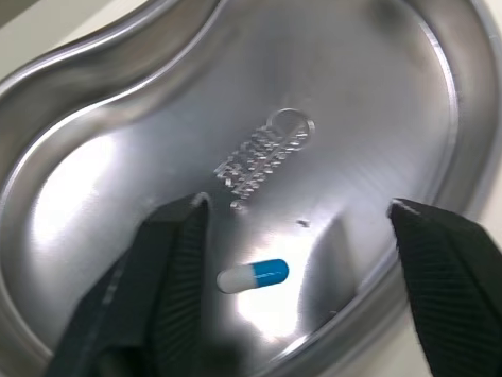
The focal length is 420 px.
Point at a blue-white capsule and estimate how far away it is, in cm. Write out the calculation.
Position in the image: (253, 275)
Edges: (217, 284), (288, 268)
Apparent size = √((288 - 217)² + (284 - 268)²) = 73 px
True size ≈ 2.2 cm
Distance from the camera = focal length × true size / apparent size = 420 × 2.2 / 73 = 12.7 cm
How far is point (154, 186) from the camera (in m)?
0.13
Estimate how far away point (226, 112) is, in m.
0.14
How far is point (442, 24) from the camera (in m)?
0.15
